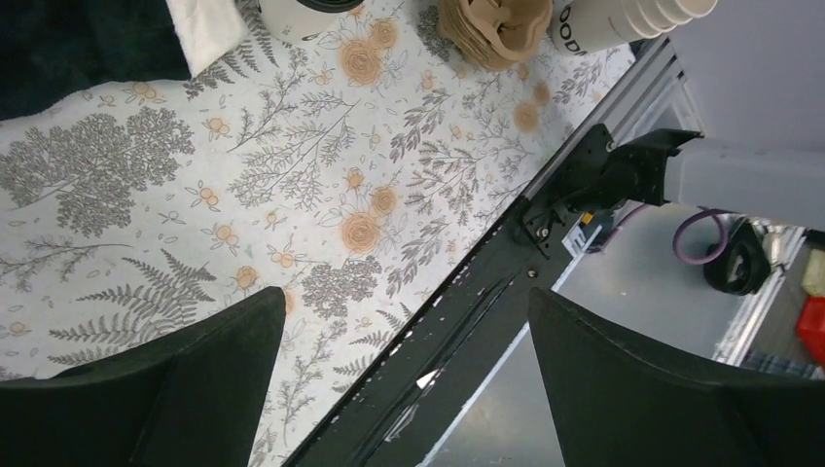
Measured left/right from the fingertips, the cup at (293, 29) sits 10.1 cm to the left.
